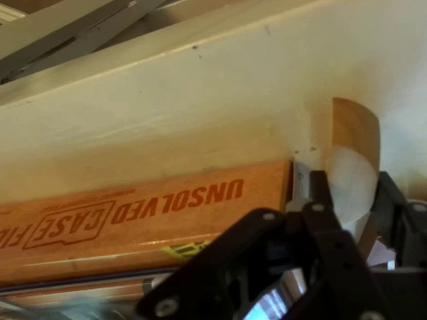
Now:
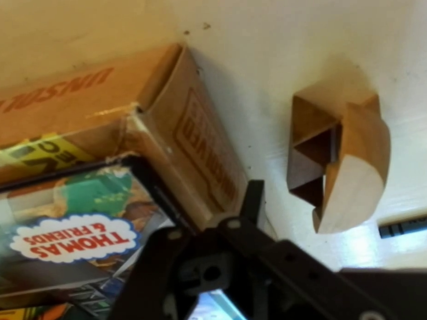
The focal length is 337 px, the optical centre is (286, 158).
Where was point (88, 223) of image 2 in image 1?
hidden
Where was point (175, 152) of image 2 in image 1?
hidden
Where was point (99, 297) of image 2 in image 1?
out of view
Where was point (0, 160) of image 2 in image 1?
[167, 254]
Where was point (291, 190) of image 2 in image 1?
hidden
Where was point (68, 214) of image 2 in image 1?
hidden
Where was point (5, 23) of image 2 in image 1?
[162, 140]
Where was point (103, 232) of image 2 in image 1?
hidden
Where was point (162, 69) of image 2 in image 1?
[286, 189]
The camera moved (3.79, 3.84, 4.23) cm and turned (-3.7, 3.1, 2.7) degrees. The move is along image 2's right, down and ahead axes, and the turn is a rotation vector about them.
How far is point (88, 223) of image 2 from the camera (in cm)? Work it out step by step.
Match in image 1: hidden, so can't triangulate
Estimated depth ≈ 13.3 cm
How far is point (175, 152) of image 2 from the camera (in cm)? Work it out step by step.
Match in image 1: hidden, so can't triangulate
Estimated depth ≈ 12.4 cm
